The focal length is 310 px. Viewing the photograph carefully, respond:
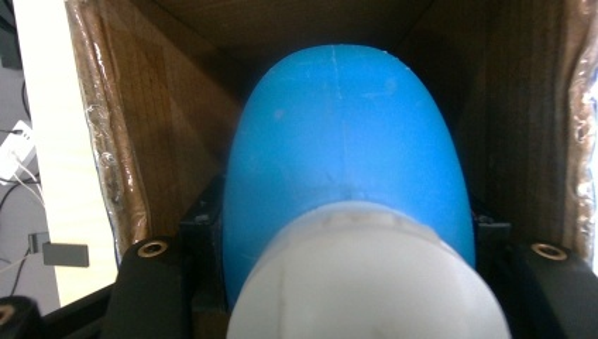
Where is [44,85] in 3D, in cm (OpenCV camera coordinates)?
(-22.0, -7.3, 26.2)

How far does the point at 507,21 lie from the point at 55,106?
324 mm

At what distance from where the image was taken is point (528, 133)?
0.223 feet

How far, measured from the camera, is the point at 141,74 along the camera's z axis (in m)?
0.08

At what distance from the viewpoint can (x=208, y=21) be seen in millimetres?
103

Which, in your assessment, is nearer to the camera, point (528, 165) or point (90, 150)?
point (528, 165)

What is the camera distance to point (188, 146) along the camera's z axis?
0.10 metres

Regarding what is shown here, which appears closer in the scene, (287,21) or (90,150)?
(287,21)

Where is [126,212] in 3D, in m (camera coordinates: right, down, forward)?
(-0.040, 0.010, 0.072)

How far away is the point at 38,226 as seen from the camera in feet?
3.24

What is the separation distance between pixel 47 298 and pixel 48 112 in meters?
1.09

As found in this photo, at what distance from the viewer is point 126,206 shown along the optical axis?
2.81 inches

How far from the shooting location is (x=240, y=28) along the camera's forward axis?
0.11 m

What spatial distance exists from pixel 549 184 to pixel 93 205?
1.032ft

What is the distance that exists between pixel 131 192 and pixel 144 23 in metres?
0.04

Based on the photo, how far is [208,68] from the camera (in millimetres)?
119

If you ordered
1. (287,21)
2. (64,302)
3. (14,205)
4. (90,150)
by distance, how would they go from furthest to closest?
(14,205)
(64,302)
(90,150)
(287,21)
